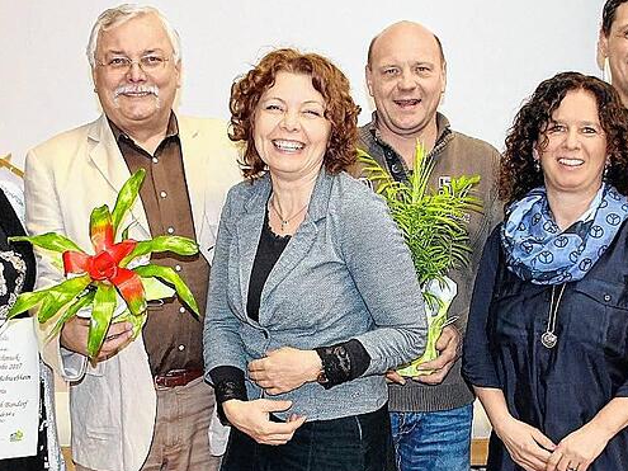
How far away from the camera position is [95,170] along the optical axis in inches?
106

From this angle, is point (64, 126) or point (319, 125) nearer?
point (319, 125)

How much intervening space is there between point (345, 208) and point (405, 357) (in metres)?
0.37

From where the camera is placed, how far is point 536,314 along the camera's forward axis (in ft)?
7.42

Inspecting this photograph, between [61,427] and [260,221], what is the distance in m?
2.28

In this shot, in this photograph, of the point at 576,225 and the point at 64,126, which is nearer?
the point at 576,225

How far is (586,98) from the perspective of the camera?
91.6 inches

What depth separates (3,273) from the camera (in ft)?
8.25

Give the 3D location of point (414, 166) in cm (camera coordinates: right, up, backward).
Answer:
(29, 20, -277)

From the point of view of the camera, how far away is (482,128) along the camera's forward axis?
4.48m

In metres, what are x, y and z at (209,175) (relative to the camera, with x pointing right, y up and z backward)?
(-0.29, 0.17, -2.76)

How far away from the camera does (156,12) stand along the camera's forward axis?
2.76 meters

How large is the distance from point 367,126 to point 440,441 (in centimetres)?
97

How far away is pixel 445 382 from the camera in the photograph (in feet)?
8.99

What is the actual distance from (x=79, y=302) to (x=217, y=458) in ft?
2.36

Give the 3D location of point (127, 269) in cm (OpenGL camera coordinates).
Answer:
(-44, -8, -232)

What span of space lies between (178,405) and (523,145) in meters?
1.17

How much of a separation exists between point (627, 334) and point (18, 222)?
158 centimetres

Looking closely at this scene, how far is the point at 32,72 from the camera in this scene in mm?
4598

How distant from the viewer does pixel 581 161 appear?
7.48 feet
